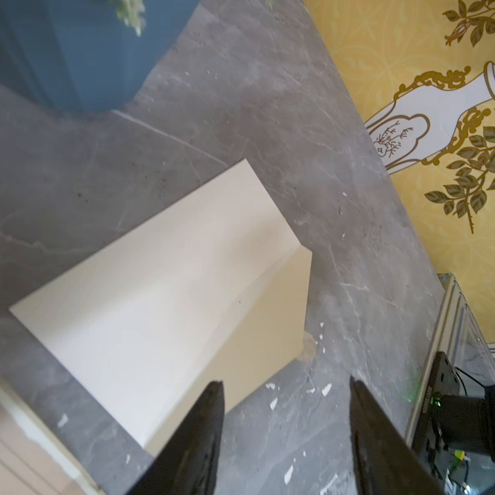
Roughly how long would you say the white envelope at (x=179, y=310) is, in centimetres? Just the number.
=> 22.2
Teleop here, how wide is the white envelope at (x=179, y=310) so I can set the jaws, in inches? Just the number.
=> 5.9
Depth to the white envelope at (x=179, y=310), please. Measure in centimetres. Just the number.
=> 21.3
